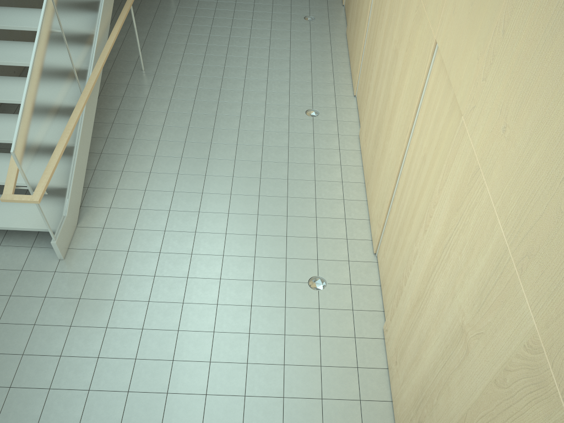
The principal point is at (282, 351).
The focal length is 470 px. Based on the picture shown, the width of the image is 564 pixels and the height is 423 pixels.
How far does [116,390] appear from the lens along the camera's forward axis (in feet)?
12.8

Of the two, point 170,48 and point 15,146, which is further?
point 170,48

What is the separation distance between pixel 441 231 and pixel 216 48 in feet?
20.2

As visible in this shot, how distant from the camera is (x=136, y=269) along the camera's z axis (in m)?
4.64

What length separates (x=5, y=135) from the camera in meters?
4.96

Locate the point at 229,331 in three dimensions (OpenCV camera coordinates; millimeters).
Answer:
(-480, -180, 4266)

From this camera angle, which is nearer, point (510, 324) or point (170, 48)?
point (510, 324)

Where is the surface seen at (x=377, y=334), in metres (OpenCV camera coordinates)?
(0.88, -0.16, 4.32)

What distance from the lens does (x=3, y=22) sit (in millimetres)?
5370

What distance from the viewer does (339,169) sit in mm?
5674

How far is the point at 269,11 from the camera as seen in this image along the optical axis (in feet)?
26.4

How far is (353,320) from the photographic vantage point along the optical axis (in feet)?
14.4

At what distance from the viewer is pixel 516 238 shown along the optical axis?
79.4 inches

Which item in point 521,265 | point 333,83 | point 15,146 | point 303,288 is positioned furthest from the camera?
point 333,83

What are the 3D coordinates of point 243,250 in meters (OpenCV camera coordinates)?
(-0.40, -1.04, 4.85)

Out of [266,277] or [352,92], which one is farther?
[352,92]

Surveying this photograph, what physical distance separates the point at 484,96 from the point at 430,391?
1680 millimetres

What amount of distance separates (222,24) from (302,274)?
18.4 feet

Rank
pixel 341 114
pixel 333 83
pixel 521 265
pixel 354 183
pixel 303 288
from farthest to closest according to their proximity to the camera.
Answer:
1. pixel 333 83
2. pixel 341 114
3. pixel 354 183
4. pixel 303 288
5. pixel 521 265

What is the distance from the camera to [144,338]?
419 centimetres

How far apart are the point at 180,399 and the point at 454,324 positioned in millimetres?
2251

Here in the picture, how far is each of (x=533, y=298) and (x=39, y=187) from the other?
12.8 feet

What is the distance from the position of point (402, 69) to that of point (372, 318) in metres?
2.16
